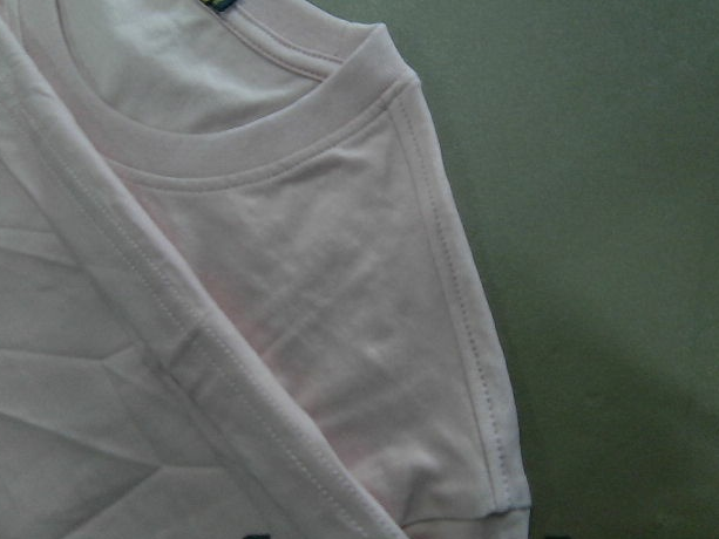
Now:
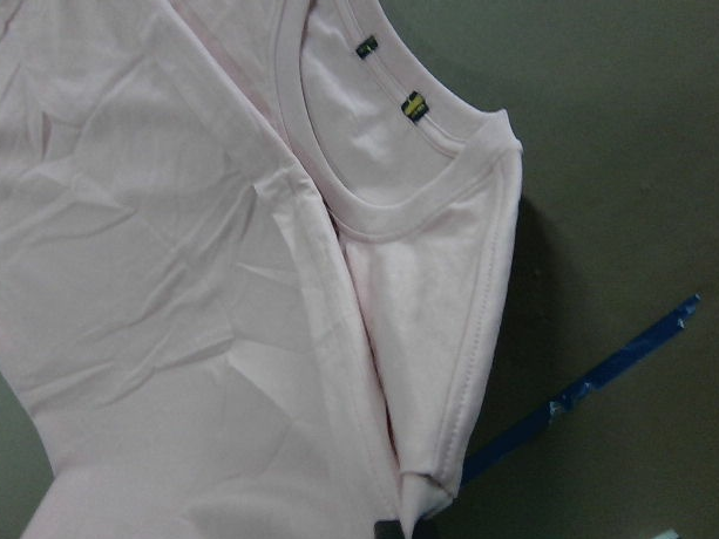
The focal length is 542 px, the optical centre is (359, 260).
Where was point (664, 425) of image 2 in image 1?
out of view
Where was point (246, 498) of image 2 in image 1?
out of view
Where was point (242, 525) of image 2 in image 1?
out of view
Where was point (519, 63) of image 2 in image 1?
out of view
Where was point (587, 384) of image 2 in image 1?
out of view
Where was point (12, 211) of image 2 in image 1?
out of view
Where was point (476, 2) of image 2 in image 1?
out of view
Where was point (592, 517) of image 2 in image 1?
out of view
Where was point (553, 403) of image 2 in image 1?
out of view
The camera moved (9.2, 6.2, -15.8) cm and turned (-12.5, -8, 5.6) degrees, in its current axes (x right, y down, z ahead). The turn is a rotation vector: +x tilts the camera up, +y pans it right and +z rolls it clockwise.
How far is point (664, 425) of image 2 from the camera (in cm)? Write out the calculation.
Same point in image 1: out of view, so can't triangulate
Depth by eye: about 26.6 cm
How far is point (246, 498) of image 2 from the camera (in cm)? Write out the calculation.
Same point in image 1: out of view, so can't triangulate
Depth by eye: about 32.7 cm
